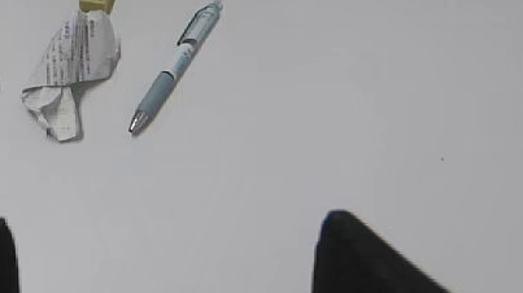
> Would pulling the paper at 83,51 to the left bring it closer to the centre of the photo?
No
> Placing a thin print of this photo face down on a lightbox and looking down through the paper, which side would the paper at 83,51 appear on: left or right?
Right
